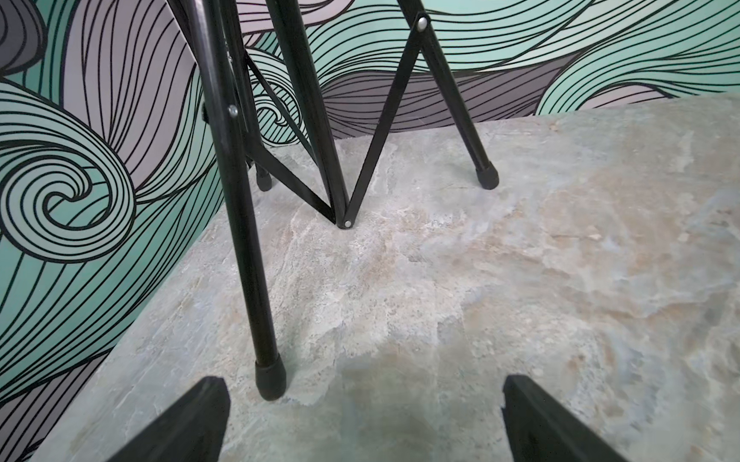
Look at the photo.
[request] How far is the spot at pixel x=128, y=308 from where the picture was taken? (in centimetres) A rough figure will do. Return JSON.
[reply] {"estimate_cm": 31}
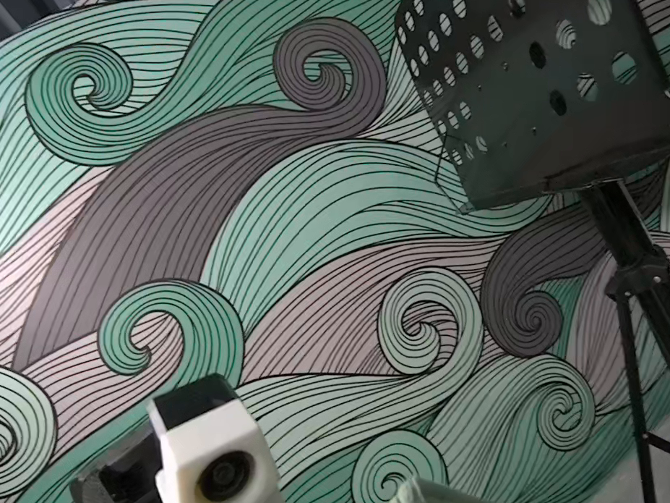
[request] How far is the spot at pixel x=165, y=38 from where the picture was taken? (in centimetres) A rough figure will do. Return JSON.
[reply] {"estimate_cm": 68}
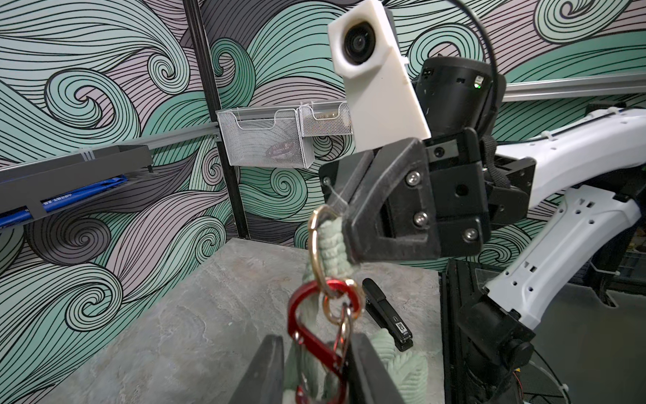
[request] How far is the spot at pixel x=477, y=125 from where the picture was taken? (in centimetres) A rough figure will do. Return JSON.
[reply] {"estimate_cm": 21}
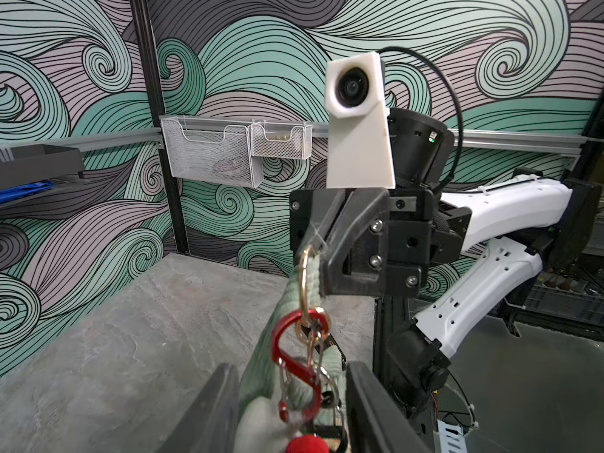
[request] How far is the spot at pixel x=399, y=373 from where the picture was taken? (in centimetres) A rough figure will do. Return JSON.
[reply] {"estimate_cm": 45}
